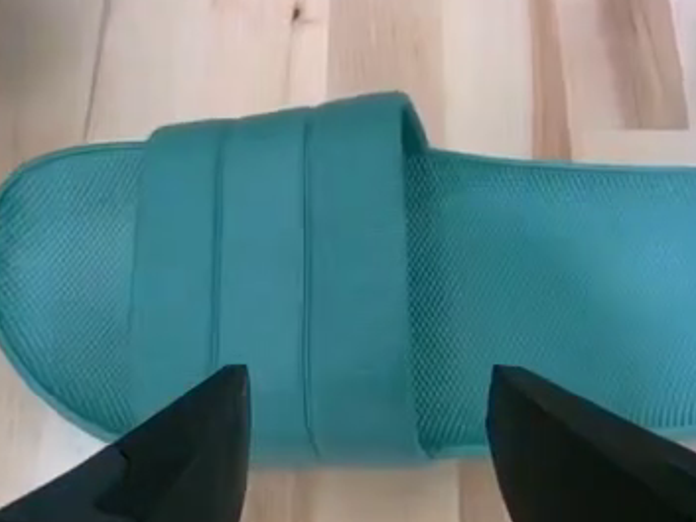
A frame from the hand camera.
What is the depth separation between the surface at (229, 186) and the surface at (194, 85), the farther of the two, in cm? 7.2
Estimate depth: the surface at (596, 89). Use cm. 24.3
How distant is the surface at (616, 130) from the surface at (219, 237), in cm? 15.4
